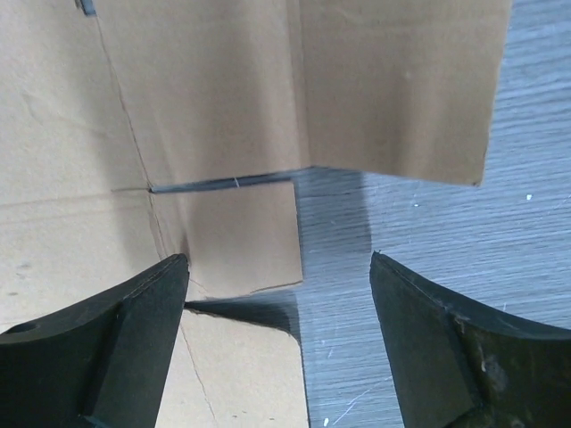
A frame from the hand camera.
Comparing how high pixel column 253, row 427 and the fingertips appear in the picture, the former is lower.
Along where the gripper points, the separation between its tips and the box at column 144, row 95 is 3 centimetres.
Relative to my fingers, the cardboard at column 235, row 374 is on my left.
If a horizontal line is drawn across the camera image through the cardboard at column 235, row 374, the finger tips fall above it.
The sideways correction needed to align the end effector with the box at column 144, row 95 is 5 centimetres left.
